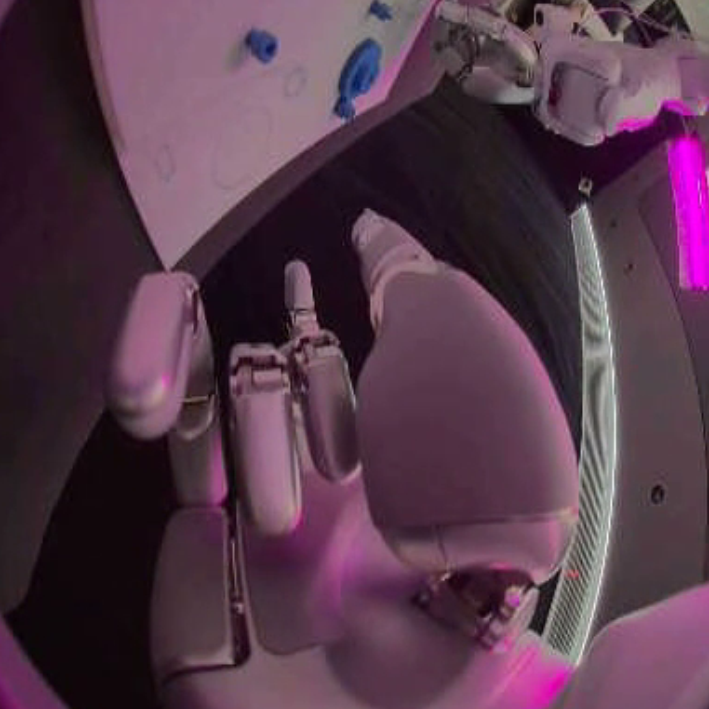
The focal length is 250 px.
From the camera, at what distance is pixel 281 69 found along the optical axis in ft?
0.43

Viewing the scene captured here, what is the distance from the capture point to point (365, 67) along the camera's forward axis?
191 mm

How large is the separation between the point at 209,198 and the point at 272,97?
83 mm

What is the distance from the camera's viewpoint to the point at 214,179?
0.525ft

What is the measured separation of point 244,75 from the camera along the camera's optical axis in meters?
0.11

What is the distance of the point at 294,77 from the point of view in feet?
0.48

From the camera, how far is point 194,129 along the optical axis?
0.357ft

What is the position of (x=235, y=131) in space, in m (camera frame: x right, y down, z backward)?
(-0.090, -0.128, -0.141)

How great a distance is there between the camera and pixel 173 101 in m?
0.08

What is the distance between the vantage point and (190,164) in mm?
126

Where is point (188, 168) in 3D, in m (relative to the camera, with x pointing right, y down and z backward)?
(-0.113, -0.096, -0.127)

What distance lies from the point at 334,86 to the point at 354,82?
25mm

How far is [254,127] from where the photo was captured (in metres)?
0.15

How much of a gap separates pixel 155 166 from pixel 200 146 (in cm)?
3.4

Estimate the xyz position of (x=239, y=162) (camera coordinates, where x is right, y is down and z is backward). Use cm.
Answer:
(-9.9, -12.6, -17.2)
